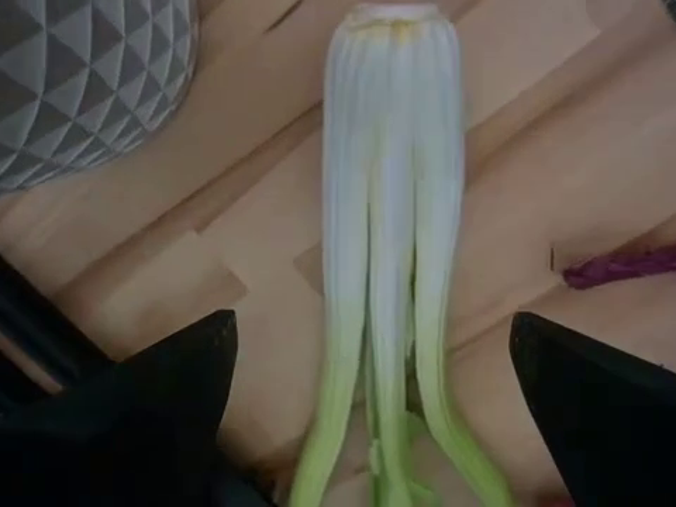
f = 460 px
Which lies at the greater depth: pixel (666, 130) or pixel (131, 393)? Pixel (666, 130).
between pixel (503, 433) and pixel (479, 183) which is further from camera Pixel (503, 433).
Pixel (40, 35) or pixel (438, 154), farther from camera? Pixel (438, 154).
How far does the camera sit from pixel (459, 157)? 7.3 inches.
